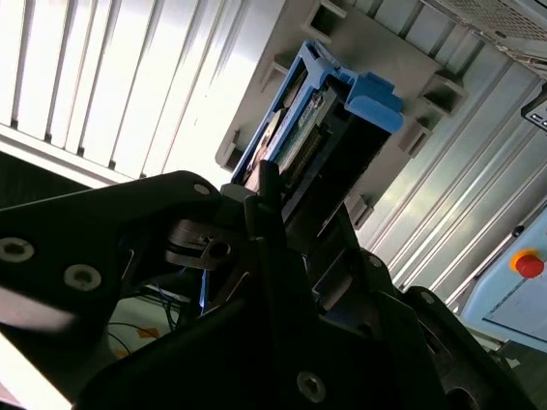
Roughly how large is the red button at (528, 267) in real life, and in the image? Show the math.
Actual size ≈ 2.9 cm
Endpoints: (521, 275), (539, 257)
Apparent size = √((539 − 521)² + (275 − 257)²) = 25 px
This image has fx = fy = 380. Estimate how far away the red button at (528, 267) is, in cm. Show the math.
Distance from the camera = focal length × actual size / apparent size = 380 × 2.9 / 25 = 44.1 cm
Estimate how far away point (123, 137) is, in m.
0.460
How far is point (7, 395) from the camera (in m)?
0.080
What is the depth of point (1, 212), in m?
0.074
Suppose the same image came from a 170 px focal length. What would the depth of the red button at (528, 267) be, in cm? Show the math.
Distance from the camera = focal length × actual size / apparent size = 170 × 2.9 / 25 = 19.7 cm
